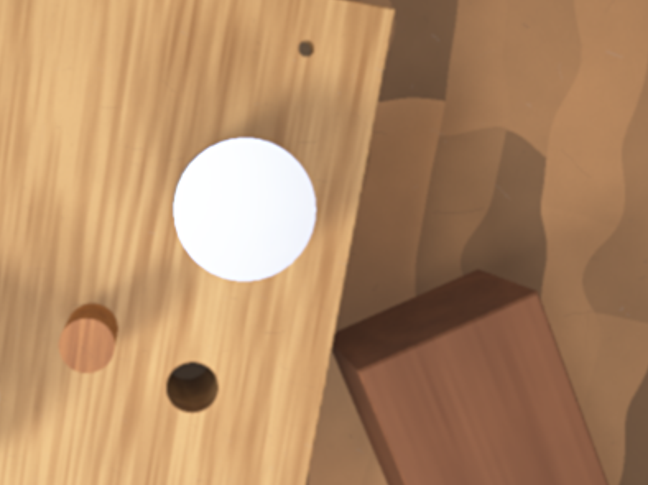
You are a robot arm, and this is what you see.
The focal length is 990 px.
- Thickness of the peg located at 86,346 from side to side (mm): 16 millimetres
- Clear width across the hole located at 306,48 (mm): 5 millimetres
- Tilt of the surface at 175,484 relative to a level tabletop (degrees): 0 degrees
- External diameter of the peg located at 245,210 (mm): 39 millimetres
